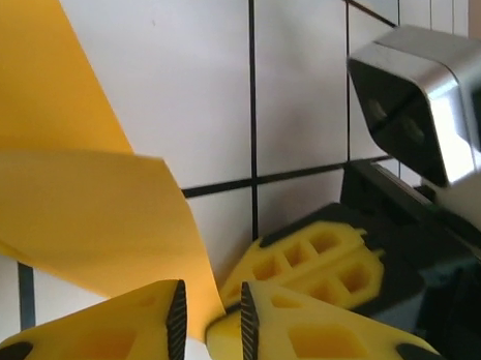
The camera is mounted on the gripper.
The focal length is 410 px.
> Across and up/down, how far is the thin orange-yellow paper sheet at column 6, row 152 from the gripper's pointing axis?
Left by 4.9 centimeters and up by 2.9 centimeters.
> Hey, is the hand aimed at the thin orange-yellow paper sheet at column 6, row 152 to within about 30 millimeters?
No
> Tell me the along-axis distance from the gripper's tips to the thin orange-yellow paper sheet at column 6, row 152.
About 1.7 centimeters.
